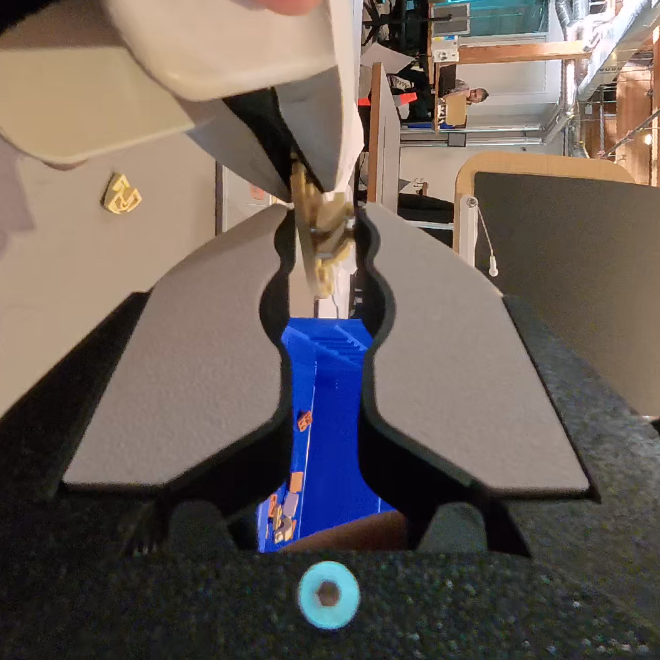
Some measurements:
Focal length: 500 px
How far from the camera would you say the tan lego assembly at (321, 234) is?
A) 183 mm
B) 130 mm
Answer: B)
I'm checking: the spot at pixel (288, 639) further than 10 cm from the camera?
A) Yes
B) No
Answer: B)
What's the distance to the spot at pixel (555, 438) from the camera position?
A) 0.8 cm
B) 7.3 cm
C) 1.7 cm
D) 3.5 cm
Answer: B)
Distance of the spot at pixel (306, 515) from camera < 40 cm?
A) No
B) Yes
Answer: A)
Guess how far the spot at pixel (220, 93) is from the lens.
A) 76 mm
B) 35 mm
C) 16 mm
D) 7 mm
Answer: A)
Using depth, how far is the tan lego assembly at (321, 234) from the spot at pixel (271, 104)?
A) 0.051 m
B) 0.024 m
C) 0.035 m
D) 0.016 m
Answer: C)
